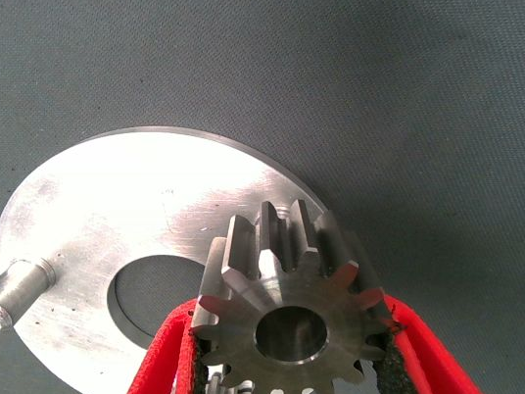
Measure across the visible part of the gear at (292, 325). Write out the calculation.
True size: about 4.2 cm
Edges: (228, 229), (332, 385)
Size in pixels = sqrt((332 - 228)^2 + (385 - 229)^2) = 187 px
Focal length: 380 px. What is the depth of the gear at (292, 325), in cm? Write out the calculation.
Distance = focal length * true size / size in pixels = 380 * 4.2 / 187 = 8.5 cm
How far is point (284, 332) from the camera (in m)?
0.085
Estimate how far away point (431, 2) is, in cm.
10.8
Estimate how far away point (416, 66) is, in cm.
11.5
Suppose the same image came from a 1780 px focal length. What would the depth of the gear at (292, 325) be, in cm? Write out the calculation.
Distance = focal length * true size / size in pixels = 1780 * 4.2 / 187 = 40.0 cm
